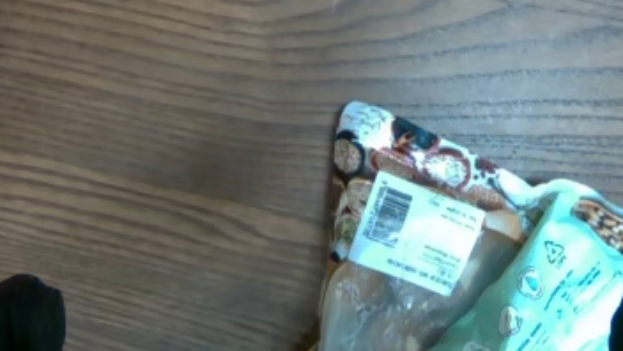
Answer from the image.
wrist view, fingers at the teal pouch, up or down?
Down.
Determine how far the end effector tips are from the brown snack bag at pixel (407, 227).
15.2 cm.
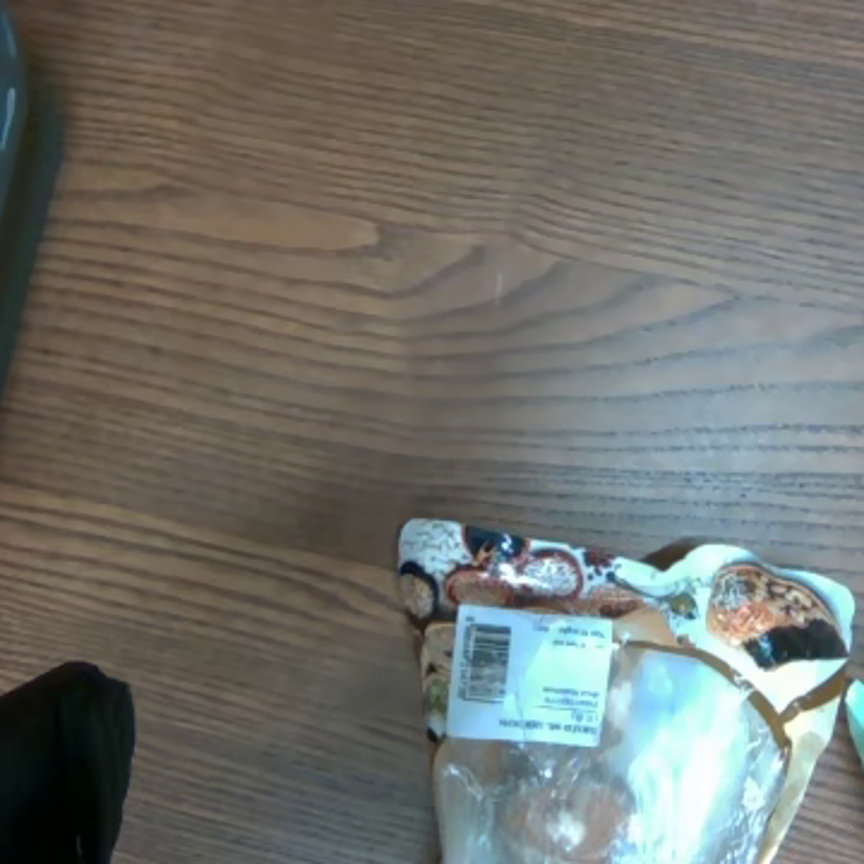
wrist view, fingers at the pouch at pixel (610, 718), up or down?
Down.
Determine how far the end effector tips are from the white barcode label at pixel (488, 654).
15.1 cm.
